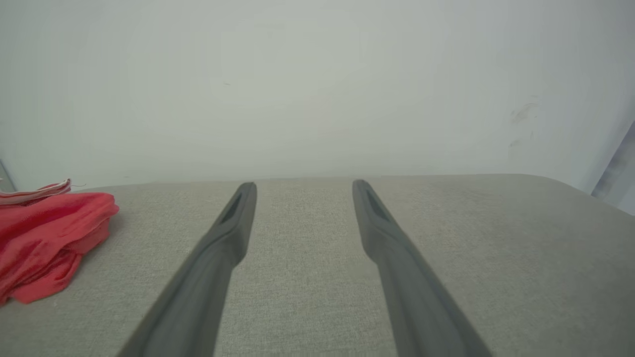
Q: What's the 3D distance point x=217, y=40 to point x=148, y=295? Use cm.
A: 48.3
Q: Estimate the distance between the camera and point x=148, y=295. Use cm.
A: 22.6
Q: Point x=326, y=335 further away than point x=362, y=86?
A: No
Q: What's the depth of point x=285, y=269 in this frame? Use cm.
A: 26.1
Q: Is point x=217, y=40 or point x=566, y=156 the nearer one?
A: point x=217, y=40
Q: How far is point x=489, y=271 from me, looking through this camera? Use cm.
A: 27.1
Q: How far off is point x=362, y=86 from point x=285, y=269? Use cm.
A: 47.9
